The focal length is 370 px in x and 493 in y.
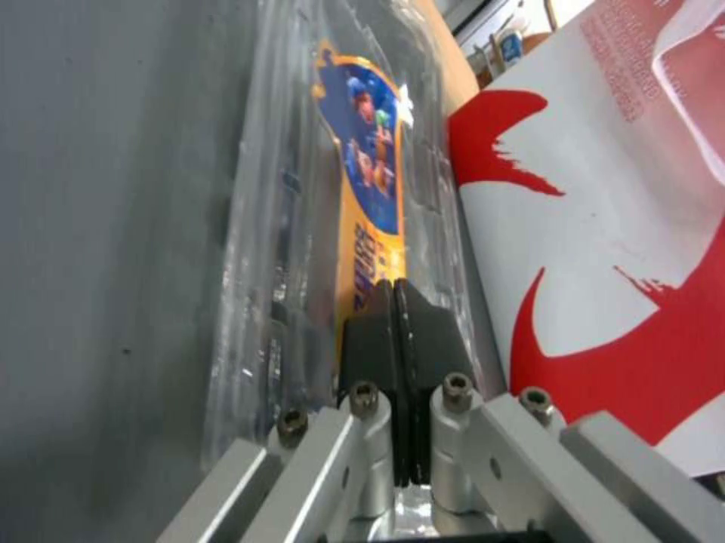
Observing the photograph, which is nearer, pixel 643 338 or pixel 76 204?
pixel 76 204

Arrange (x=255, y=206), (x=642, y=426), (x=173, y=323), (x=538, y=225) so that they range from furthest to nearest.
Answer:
(x=538, y=225) > (x=642, y=426) > (x=255, y=206) > (x=173, y=323)

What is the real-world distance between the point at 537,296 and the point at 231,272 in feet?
0.803

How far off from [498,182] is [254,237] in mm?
258

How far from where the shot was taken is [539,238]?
29.7 cm

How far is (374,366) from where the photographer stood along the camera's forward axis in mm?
106

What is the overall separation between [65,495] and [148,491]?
0.016m

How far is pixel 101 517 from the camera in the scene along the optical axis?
79mm

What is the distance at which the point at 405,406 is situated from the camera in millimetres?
101

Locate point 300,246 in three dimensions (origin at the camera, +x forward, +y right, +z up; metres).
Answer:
(0.154, -0.026, 0.009)

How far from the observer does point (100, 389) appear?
0.282 ft

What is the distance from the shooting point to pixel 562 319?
275 millimetres

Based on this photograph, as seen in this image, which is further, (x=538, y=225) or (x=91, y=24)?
(x=538, y=225)

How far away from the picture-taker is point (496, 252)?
0.325 m

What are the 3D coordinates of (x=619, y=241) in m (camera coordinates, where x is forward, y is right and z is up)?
(0.257, 0.181, 0.017)

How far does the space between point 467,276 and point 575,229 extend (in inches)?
3.36

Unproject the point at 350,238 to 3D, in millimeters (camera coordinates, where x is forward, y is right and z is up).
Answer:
(148, -5, 11)

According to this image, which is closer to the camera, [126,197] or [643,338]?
[126,197]

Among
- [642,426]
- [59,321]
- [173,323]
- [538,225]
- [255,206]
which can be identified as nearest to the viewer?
[59,321]

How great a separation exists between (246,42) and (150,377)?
131 millimetres

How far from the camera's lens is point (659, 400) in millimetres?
232

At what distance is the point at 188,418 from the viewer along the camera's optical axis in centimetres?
10.0

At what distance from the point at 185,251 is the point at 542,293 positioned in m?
0.262
